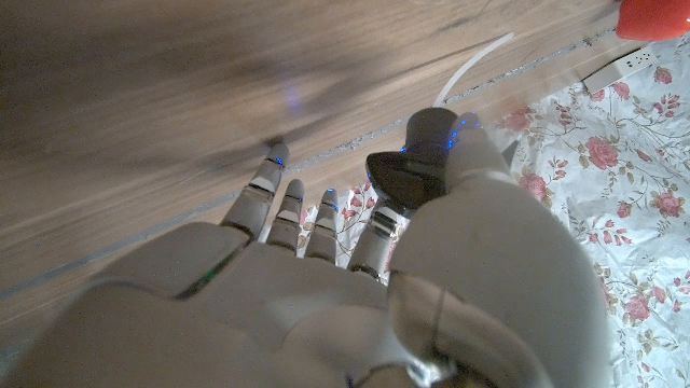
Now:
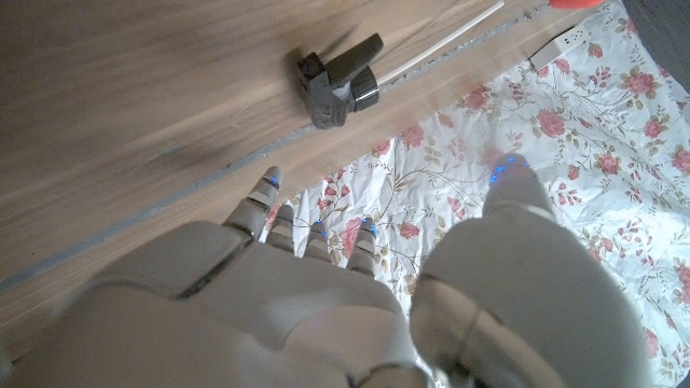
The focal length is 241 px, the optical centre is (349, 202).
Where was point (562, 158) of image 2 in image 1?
[611, 193]
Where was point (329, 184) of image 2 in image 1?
[355, 195]
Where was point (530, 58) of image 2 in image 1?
[584, 80]
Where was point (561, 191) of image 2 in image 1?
[607, 228]
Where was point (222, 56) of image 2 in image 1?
[273, 91]
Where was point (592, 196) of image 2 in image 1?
[645, 238]
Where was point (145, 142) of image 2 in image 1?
[194, 161]
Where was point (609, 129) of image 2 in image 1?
[672, 165]
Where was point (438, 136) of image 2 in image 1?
hidden
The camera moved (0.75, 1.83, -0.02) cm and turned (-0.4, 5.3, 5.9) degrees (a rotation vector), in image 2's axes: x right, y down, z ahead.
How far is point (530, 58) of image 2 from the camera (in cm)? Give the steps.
Match in image 1: (584, 80)
Lens distortion: small, but non-square pixels can throw off triangulation
Estimated depth: about 71.0 cm
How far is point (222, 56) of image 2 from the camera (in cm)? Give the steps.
Match in image 1: (273, 91)
Lens distortion: small, but non-square pixels can throw off triangulation
Estimated depth: about 12.1 cm
